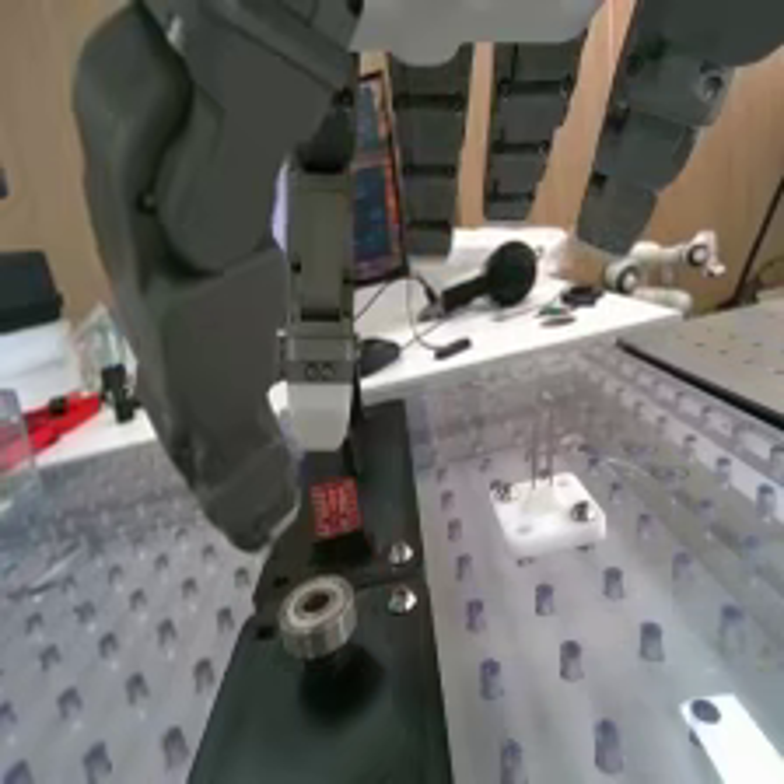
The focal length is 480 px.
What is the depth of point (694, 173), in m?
2.556
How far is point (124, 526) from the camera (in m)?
0.288
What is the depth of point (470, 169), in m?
2.405
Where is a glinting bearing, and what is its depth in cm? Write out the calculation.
Position in the image: (316, 617)
Edges: (282, 629), (355, 604)
Size in pixels = sqrt((355 - 282)^2 + (629 - 604)^2) = 77 px
True size: about 2.2 cm
Depth = focal length * true size / size in pixels = 480 * 2.2 / 77 = 13.7 cm
